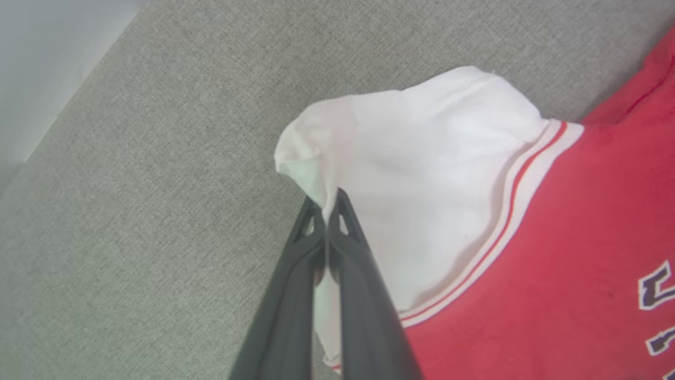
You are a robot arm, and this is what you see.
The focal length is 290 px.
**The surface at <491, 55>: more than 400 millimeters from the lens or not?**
no

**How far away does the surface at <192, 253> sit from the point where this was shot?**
roughly 17 centimeters

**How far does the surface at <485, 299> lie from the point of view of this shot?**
roughly 15 centimeters

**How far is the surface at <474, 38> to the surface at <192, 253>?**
roughly 19 centimeters

